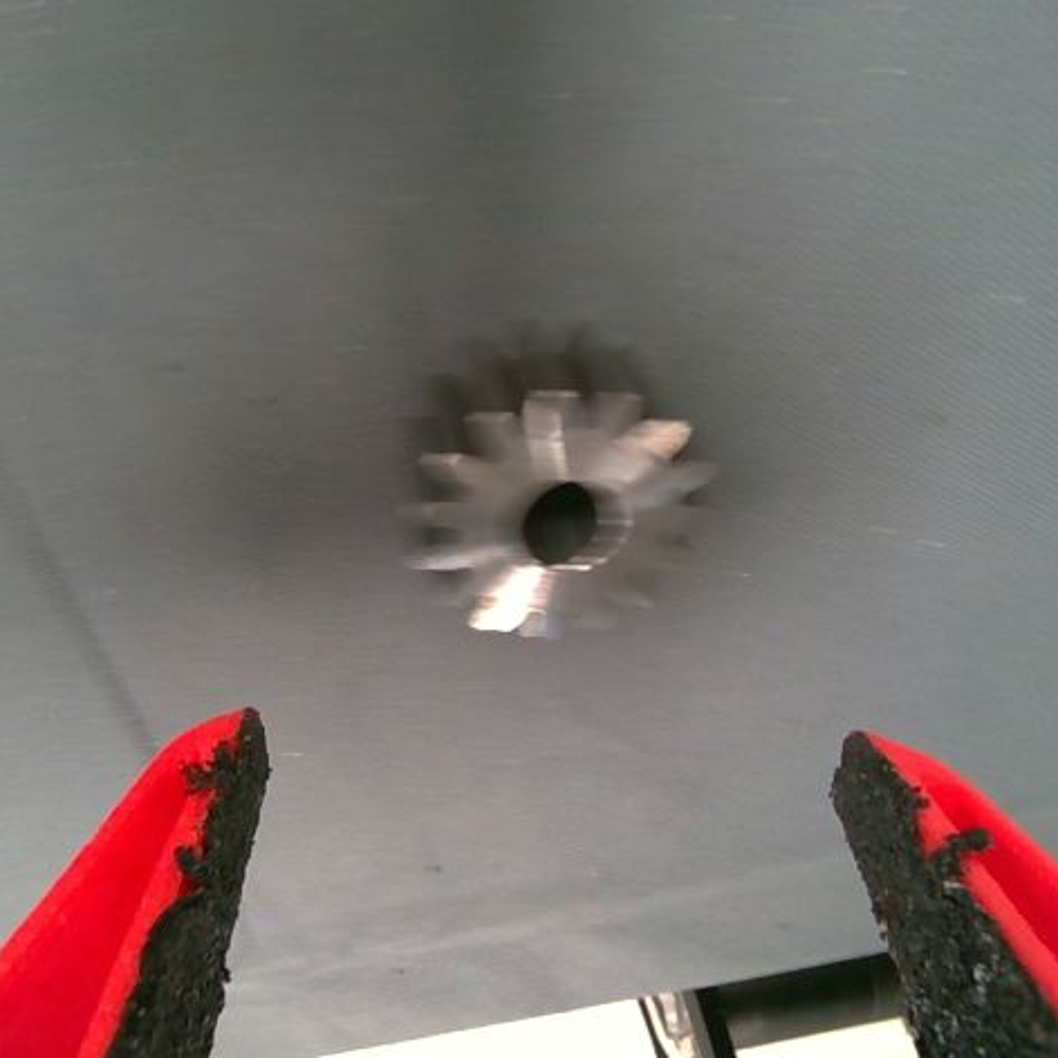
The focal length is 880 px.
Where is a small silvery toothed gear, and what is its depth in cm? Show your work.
Location: (559, 514)
Edges: (457, 593), (644, 406)
Apparent span = √((644 - 457)² + (593 - 406)²) = 264 px
Actual span ≈ 4.5 cm
Distance from the camera = focal length · actual span / apparent span = 880 · 4.5 / 264 = 15.0 cm
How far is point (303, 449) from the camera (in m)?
0.14
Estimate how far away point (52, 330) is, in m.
0.12
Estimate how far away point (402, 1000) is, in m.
0.24
